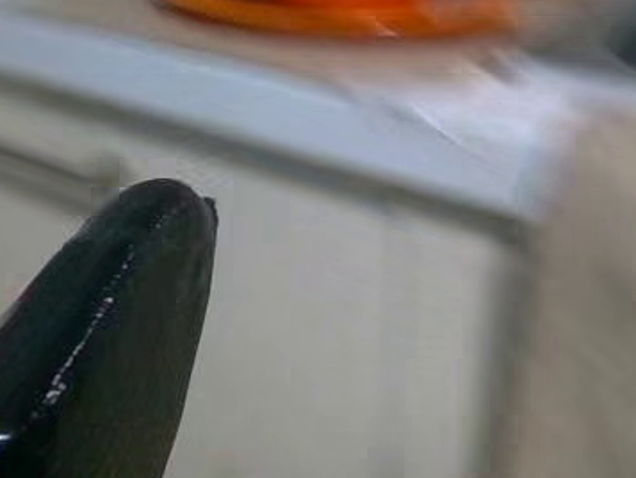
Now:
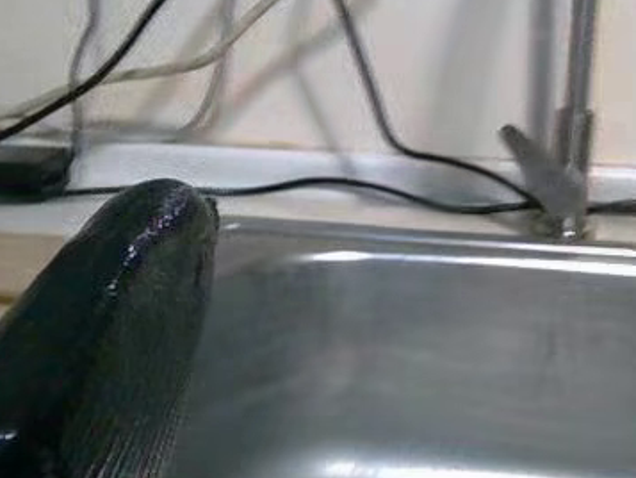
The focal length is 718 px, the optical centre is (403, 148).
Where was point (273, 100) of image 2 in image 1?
out of view
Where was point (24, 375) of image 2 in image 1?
on the gripper
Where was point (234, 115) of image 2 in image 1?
out of view
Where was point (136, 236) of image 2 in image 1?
on the gripper
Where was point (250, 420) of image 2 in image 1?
out of view
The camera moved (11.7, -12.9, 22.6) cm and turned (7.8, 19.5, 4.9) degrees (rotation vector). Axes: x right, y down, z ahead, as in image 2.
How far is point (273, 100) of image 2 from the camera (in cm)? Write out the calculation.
Same point in image 1: out of view, so can't triangulate
Depth ≈ 57.9 cm
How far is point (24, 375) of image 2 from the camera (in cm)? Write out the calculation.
Same point in image 1: it moves with the camera, so can't triangulate
Depth ≈ 5.8 cm
